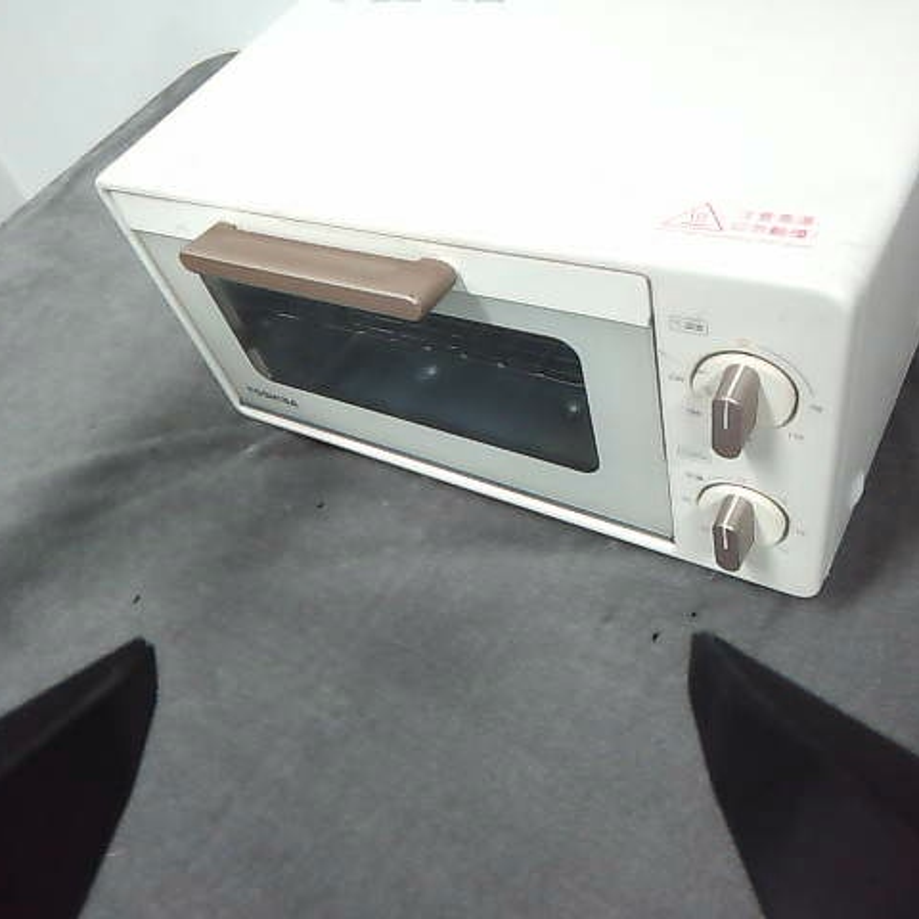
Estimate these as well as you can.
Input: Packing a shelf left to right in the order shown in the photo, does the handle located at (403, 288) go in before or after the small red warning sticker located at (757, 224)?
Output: before
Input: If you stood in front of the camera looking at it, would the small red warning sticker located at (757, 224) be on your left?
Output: yes
